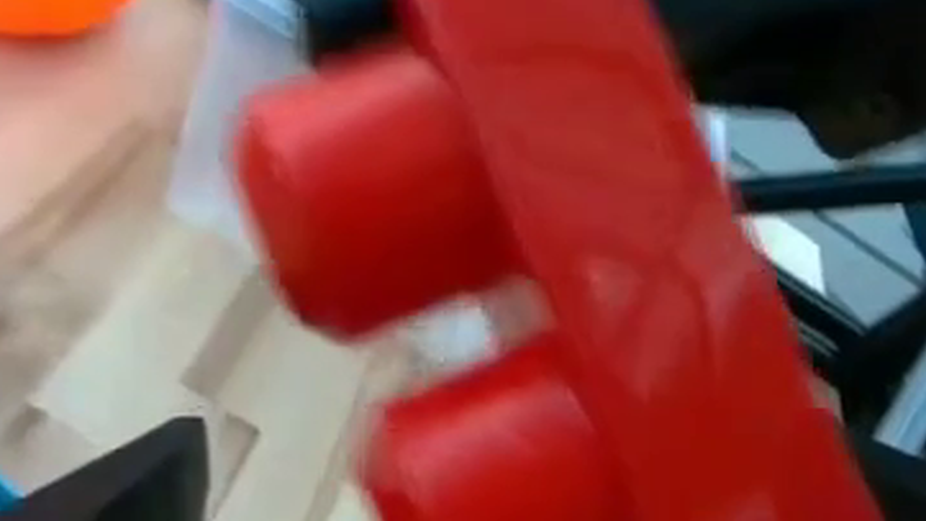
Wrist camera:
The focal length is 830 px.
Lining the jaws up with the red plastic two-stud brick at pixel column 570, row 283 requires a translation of 3 mm to the right and 34 mm up.
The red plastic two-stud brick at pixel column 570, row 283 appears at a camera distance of 68 mm.
